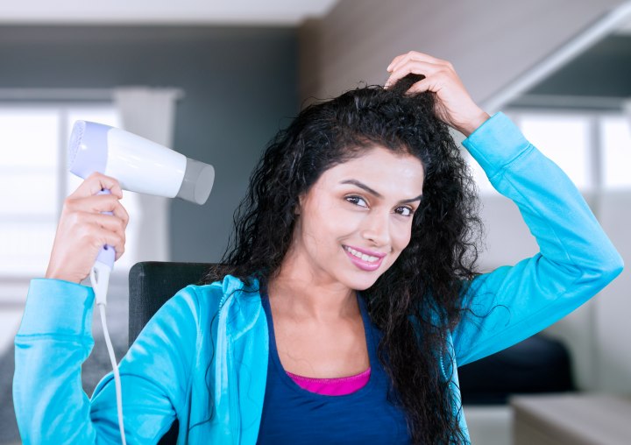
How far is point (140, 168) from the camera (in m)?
0.946
